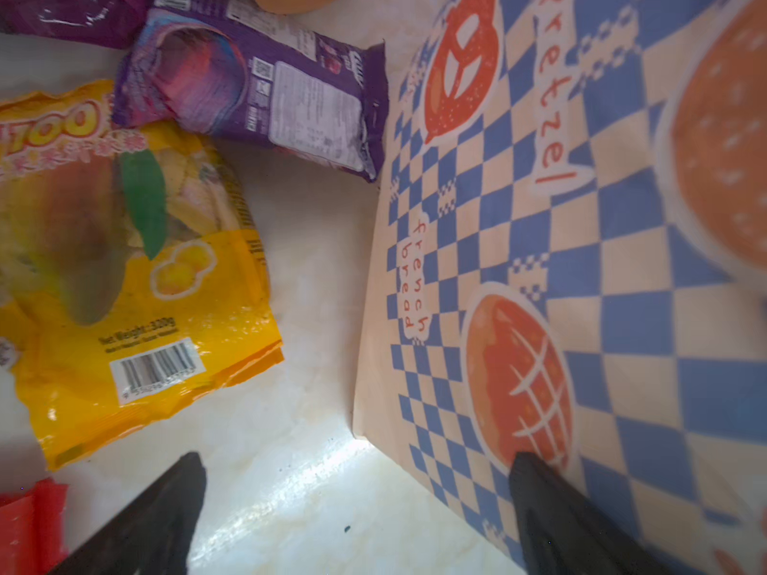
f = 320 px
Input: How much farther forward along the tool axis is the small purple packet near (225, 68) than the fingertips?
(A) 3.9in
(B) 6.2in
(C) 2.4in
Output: B
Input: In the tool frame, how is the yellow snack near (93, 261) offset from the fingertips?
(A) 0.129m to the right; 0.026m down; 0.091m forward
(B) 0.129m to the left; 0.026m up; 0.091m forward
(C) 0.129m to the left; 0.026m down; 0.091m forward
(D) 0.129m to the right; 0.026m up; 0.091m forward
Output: B
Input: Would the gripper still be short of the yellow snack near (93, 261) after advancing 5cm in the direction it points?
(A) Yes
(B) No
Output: A
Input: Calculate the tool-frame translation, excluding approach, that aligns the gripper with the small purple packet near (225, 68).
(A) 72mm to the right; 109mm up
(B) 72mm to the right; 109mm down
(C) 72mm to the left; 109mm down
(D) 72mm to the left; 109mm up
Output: D
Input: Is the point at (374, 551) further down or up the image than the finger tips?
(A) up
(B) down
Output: B
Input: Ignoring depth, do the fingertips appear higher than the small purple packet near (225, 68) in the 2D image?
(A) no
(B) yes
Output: A
